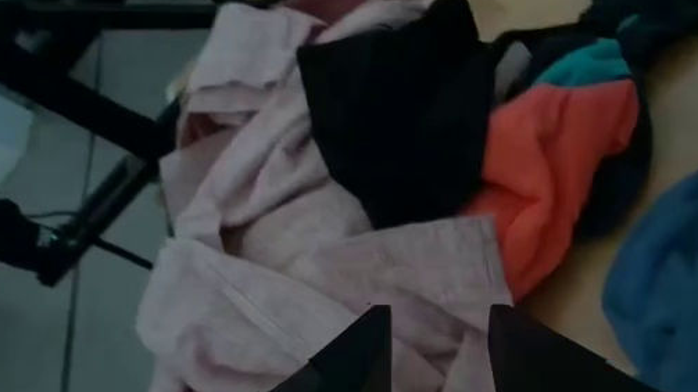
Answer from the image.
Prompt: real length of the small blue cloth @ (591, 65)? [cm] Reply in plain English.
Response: Probably 3.9 centimetres.

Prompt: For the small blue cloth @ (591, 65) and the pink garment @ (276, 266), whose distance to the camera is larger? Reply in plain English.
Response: It's the pink garment.

